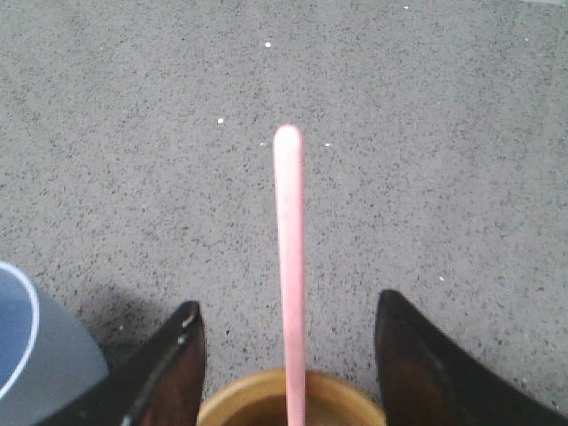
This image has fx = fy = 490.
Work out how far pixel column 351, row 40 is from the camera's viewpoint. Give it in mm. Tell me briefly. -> Pixel column 351, row 40 lies at roughly 440 mm from the camera.
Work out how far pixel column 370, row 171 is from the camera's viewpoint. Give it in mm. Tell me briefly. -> Pixel column 370, row 171 lies at roughly 367 mm from the camera.
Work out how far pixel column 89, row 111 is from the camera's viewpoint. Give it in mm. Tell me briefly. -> Pixel column 89, row 111 lies at roughly 434 mm from the camera.
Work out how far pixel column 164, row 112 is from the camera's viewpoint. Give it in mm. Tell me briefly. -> Pixel column 164, row 112 lies at roughly 423 mm from the camera.
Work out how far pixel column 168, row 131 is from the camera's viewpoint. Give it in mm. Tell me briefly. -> Pixel column 168, row 131 lies at roughly 411 mm from the camera.
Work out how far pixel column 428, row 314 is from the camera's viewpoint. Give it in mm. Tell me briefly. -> Pixel column 428, row 314 lies at roughly 307 mm from the camera.
